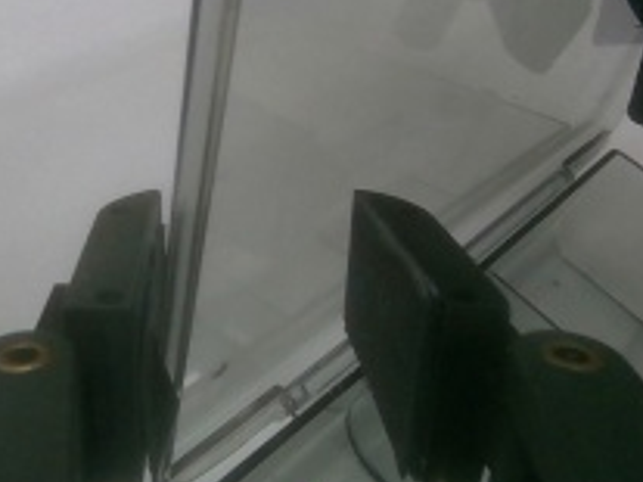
Depth check: is point (x=48, y=110) in front of point (x=125, y=334) from the camera's point of view?
No.

Which object has the greater depth, point (x=48, y=362) or point (x=535, y=275)?
point (x=535, y=275)

Please tell me the depth of point (x=107, y=262) as seen from the camera. Give it in inches. Number only.
3.1

For the log: distance between point (x=48, y=110) and point (x=57, y=337)? Give it in inches. Number only.
6.6

how far is it point (x=107, y=262) to point (x=125, y=334)
Give it in inches. Number only.
0.5

